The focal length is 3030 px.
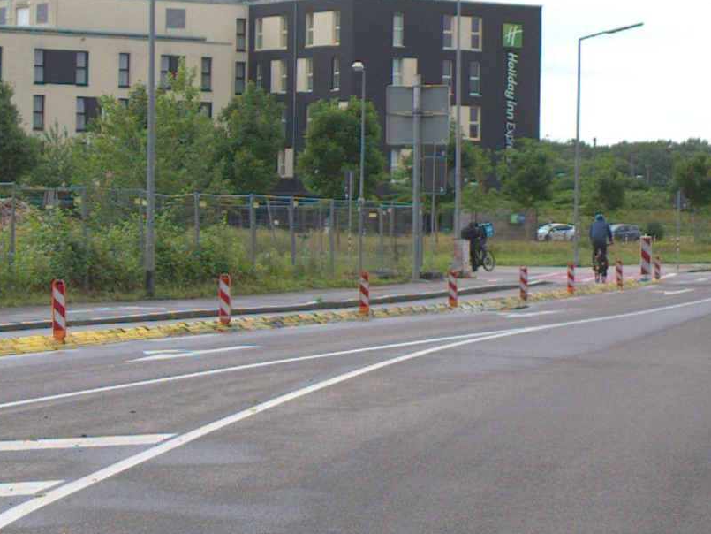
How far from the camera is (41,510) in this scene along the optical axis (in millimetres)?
14895

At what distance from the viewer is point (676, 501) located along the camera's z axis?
16.8 metres

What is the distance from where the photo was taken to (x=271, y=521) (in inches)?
588

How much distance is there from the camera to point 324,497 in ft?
53.6

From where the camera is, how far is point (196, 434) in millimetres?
20129

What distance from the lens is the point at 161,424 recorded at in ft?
68.2

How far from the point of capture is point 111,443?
62.5 feet

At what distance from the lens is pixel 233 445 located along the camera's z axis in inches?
751

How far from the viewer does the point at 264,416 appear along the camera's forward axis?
72.3 ft
